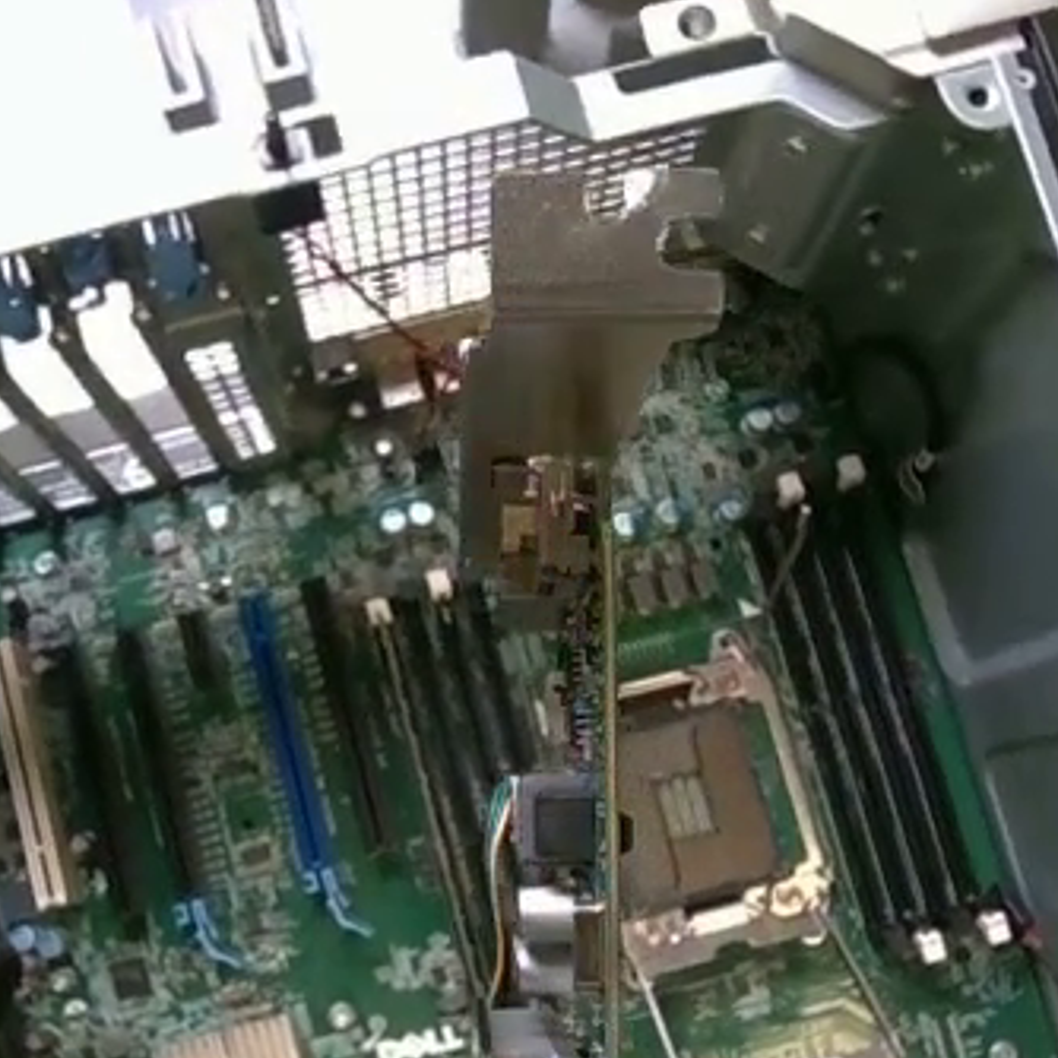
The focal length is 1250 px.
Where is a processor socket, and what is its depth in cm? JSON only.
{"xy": [711, 869], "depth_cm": 39.0}
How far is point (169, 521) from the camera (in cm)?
41.3
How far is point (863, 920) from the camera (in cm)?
38.7
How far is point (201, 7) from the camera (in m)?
0.451
